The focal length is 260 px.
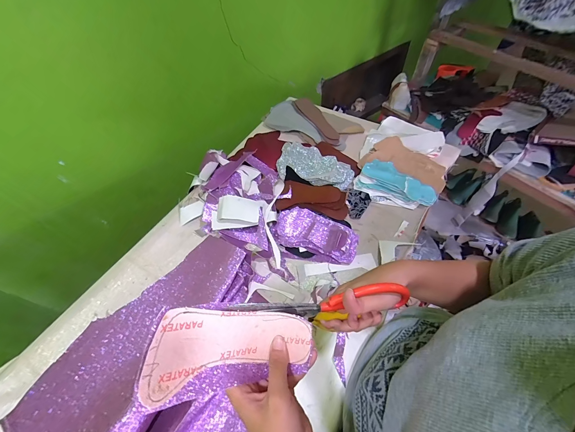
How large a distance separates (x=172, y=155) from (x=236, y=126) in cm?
31.0

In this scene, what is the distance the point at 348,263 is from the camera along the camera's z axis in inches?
24.19

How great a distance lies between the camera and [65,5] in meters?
0.786

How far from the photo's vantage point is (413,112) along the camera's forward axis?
111.3cm

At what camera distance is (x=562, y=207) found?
0.858m

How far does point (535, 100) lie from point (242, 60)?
44.98 inches

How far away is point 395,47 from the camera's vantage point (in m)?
1.536

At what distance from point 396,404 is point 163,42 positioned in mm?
1163

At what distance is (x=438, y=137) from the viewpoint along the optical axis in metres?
0.747

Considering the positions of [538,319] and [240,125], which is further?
[240,125]

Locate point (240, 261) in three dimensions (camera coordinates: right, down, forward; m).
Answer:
(-0.106, 0.103, 0.591)

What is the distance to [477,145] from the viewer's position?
3.133 ft

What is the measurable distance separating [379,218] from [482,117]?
65.0 cm

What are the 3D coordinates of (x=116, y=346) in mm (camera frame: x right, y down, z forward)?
(-324, 247, 495)

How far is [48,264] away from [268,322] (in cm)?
123.1

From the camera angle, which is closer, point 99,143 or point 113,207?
point 99,143

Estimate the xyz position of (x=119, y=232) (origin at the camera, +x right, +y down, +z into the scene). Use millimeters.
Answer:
(-743, 72, 1155)

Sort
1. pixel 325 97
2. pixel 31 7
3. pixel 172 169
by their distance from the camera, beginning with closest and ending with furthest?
pixel 31 7 < pixel 172 169 < pixel 325 97

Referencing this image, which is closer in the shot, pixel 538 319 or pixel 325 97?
pixel 538 319

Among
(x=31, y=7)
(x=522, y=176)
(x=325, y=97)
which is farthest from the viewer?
(x=325, y=97)

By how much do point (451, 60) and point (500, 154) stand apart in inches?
21.96

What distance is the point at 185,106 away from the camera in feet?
3.473

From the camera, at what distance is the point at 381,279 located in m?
0.314
